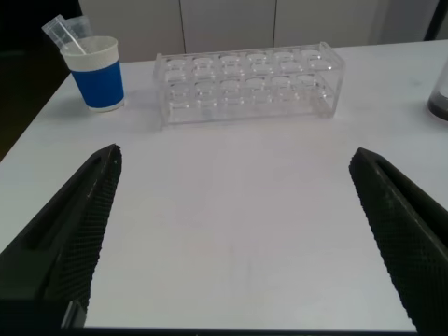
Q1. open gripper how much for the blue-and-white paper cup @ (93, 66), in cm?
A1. Roughly 6.4 centimetres.

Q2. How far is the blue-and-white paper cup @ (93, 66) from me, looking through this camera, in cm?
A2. That's 40.5 centimetres.

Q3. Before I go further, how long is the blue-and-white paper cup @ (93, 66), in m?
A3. About 0.105 metres.

